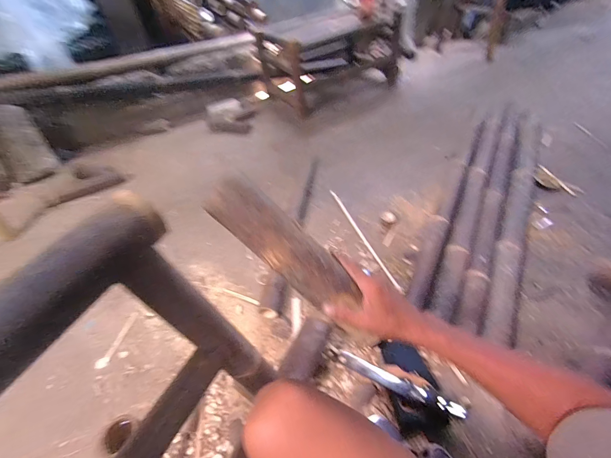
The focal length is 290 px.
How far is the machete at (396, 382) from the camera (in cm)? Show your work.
Edge pixels: (332, 355), (466, 410)
True size ≈ 35.9 cm
Apparent size = √((466 − 332)² + (410 − 355)²) = 145 px
Distance = focal length × true size / apparent size = 290 × 35.9 / 145 = 71.8 cm
